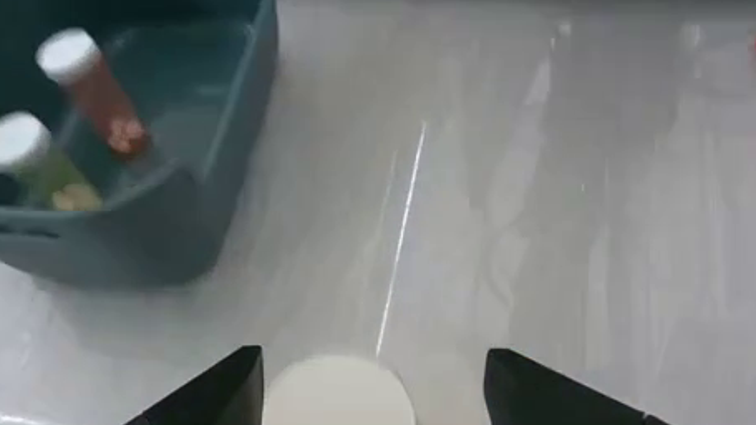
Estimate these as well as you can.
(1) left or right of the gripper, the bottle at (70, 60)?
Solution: Left.
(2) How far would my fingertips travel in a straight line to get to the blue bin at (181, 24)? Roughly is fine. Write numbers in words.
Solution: Thirty centimetres.
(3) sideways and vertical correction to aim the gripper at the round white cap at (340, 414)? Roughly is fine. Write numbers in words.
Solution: Left: one centimetre and down: three centimetres.
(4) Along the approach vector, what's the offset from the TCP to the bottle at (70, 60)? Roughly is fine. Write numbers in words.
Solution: Sixteen centimetres.
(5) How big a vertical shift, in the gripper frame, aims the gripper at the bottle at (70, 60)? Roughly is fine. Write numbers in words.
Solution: Up: six centimetres.
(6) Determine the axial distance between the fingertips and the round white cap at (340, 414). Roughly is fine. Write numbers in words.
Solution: Three centimetres.
